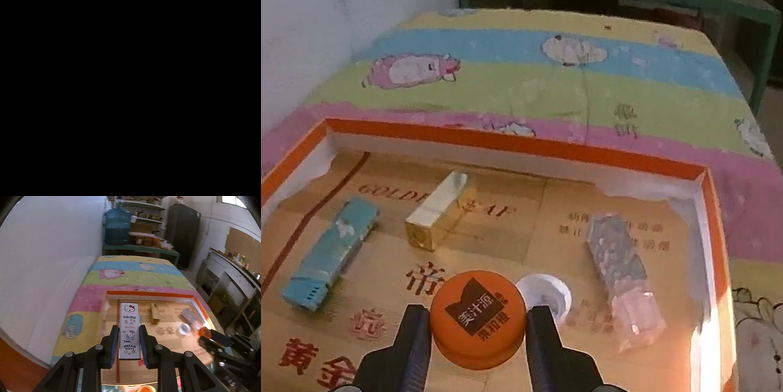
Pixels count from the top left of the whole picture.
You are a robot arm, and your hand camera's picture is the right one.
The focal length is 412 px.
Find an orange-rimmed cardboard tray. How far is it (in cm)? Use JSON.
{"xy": [522, 148], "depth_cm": 28.4}
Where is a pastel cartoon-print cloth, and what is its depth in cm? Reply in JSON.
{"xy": [623, 74], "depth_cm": 42.7}
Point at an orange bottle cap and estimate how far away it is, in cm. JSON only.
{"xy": [479, 318], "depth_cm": 11.8}
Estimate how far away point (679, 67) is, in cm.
44.9
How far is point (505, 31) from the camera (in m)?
0.547
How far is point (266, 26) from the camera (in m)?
0.363
